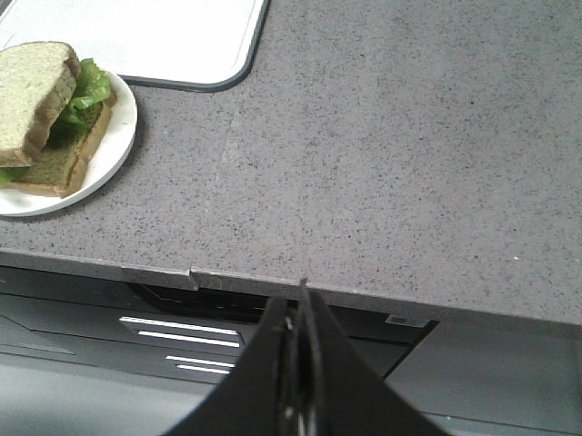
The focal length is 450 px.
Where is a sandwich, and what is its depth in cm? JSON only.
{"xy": [57, 97], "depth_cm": 37.8}
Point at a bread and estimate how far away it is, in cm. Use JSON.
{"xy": [43, 68], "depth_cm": 39.3}
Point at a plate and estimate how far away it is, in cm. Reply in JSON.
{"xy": [16, 203], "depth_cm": 39.6}
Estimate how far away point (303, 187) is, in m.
0.408
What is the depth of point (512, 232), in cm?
38.0
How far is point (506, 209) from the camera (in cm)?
39.1
